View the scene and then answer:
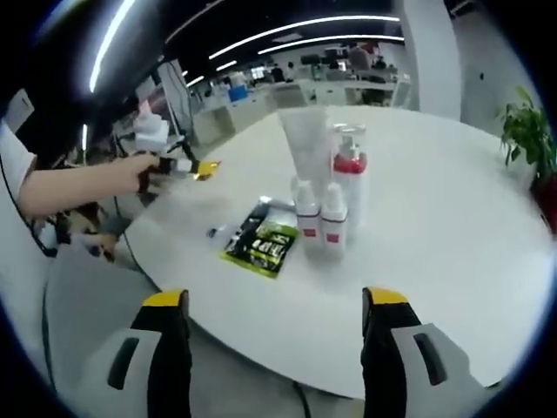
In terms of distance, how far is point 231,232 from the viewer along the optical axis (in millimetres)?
349

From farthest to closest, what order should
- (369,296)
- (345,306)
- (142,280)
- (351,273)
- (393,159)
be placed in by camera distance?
(393,159) → (142,280) → (351,273) → (345,306) → (369,296)

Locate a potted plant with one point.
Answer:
(526, 139)

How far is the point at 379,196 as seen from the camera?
1.050 feet

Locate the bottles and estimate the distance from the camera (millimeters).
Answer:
[325,218], 202 millimeters

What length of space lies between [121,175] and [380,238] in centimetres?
44.7

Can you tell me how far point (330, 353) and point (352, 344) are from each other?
0.03 metres

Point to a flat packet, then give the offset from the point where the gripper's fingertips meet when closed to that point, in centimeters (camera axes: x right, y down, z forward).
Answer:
(261, 244), offset (-3.4, 0.2, 17.7)

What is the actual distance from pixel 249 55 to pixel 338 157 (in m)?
5.31

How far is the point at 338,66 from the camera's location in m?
3.22

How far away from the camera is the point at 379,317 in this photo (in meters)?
0.07

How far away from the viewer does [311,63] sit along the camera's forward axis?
11.342ft

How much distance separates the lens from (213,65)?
11.849ft

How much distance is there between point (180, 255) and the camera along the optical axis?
0.33 metres

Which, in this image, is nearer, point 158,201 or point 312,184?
point 312,184

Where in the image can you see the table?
(452, 261)

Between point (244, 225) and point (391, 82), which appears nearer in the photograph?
point (244, 225)

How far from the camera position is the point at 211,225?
38.3cm

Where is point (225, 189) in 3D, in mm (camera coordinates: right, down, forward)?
(-133, -56, 482)

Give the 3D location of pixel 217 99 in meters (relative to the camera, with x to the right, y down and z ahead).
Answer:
(-1.072, -2.037, 2.848)

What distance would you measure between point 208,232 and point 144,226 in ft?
0.90
